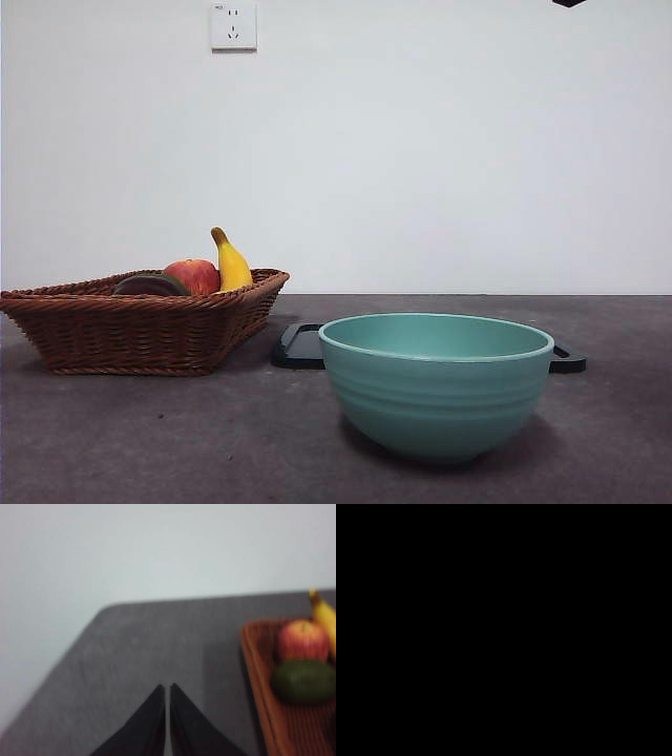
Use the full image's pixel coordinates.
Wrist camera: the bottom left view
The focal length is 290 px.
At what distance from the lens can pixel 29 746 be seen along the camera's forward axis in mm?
411

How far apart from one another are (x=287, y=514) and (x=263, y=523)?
0.190ft

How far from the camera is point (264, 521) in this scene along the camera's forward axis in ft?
2.34

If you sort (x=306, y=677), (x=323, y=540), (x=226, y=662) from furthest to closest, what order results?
(x=323, y=540) > (x=226, y=662) > (x=306, y=677)

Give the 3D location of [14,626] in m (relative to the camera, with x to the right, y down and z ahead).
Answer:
(-0.455, -0.012, 0.861)

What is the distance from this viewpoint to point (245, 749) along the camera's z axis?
1.182ft

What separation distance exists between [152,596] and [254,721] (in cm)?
50.8

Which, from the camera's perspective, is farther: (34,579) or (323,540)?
(34,579)

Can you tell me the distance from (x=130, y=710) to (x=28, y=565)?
22.07 inches

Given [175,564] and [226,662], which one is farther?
[175,564]

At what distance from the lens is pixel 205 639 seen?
62.1cm

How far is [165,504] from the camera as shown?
0.72m

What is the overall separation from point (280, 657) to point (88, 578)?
22.19 inches

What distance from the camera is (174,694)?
112 mm

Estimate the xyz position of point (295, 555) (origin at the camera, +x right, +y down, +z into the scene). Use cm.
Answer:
(32.6, -19.3, 74.2)

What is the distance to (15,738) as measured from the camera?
42.7cm

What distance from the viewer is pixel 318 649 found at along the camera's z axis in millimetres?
406
